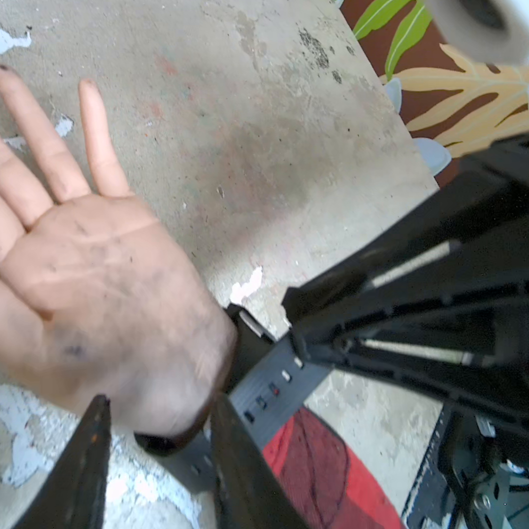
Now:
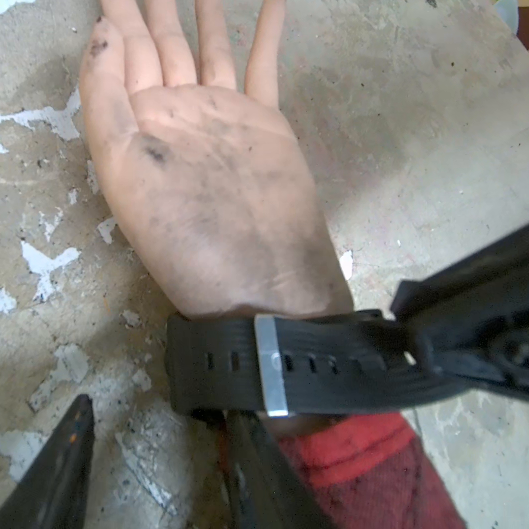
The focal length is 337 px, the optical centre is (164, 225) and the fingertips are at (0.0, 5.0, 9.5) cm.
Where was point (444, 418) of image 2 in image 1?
[319, 394]
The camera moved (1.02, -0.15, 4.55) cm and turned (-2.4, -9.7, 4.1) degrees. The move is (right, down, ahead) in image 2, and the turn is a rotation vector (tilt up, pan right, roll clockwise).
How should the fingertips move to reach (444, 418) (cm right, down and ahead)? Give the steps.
Match in image 1: (319, 394)
Lens distortion: small
Corrected for the turn = (319, 394) rotated by (2.4, 9.7, -4.1) degrees = (403, 378)
Parallax in x = 403 - 444 = -41 px
Pixels from centre = 403 - 164 = 239 px
Depth = (focal length * move right - pixels from centre * move ahead) / parallax = (337 * 1.02 - 239 * 4.55) / (-41) = (343.74 - 1087.45) / (-41) = -743.71 / (-41) = 18.1 cm
Right of the camera: about 15.1 cm
Down from the camera: about 9.7 cm
Offset = (right, down, depth) - fingertips = (15.1, 9.7, 18.1) - (0.0, 5.0, 9.5) = (15.1, 4.7, 8.6) cm
Between the fingers? no
